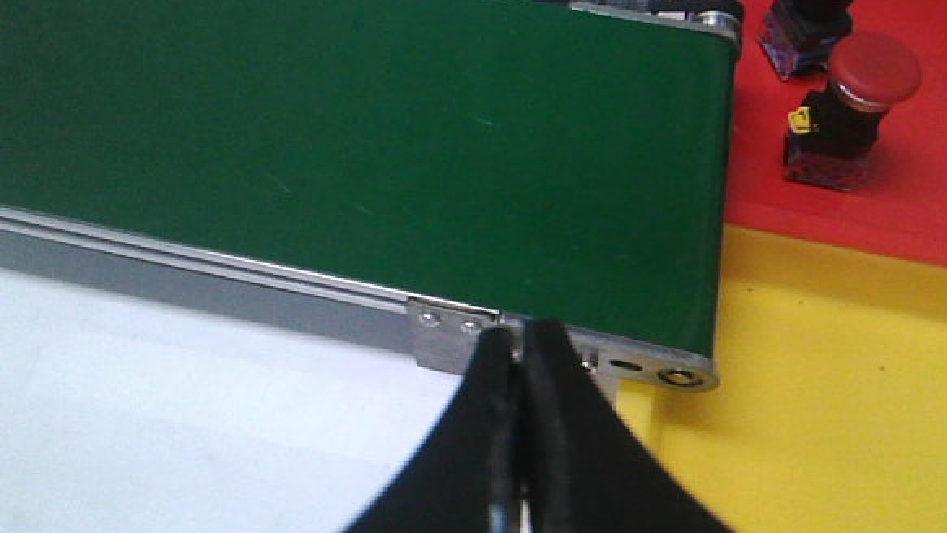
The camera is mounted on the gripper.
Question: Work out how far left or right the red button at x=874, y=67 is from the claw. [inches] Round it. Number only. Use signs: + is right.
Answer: 6

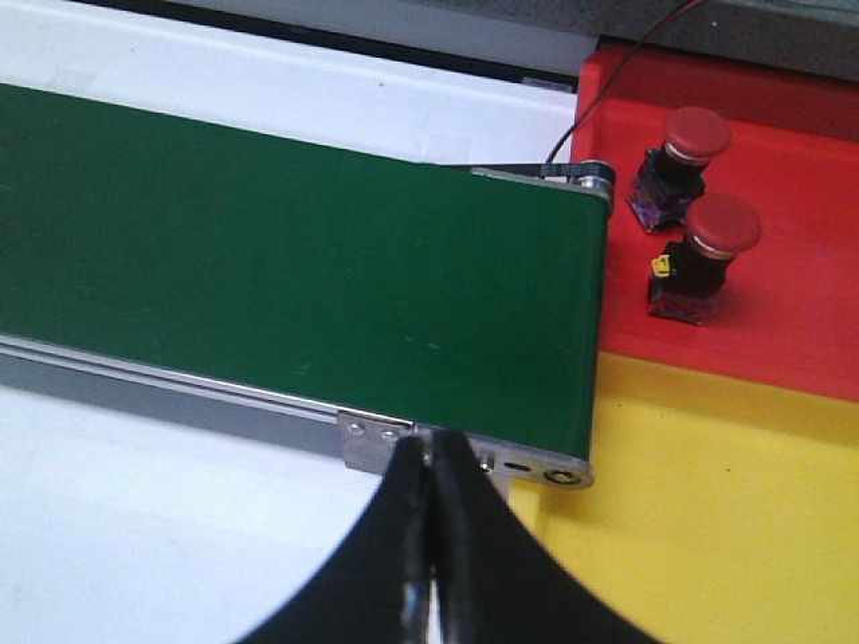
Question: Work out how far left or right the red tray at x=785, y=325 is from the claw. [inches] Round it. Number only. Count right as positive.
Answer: 8

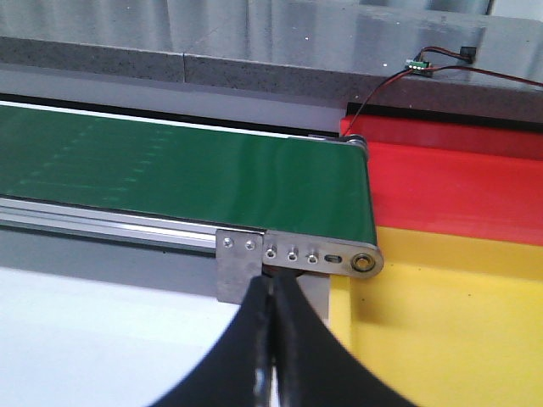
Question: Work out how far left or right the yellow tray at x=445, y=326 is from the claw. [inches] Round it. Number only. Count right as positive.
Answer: 5

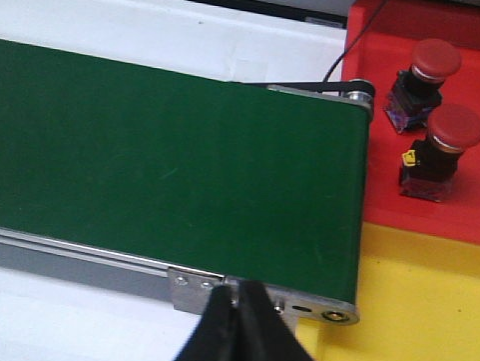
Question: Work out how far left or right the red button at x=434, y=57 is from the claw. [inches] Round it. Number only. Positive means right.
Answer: 6

